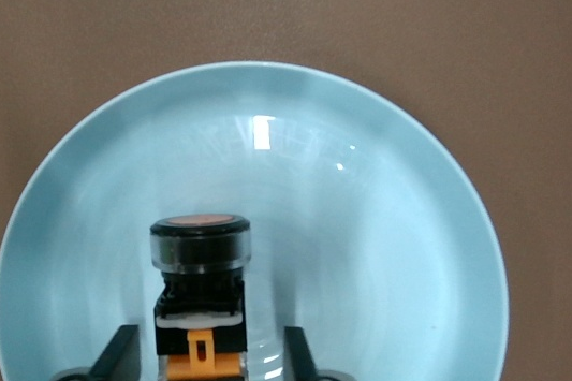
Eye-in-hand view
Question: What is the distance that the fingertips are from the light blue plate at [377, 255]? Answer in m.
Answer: 0.078 metres

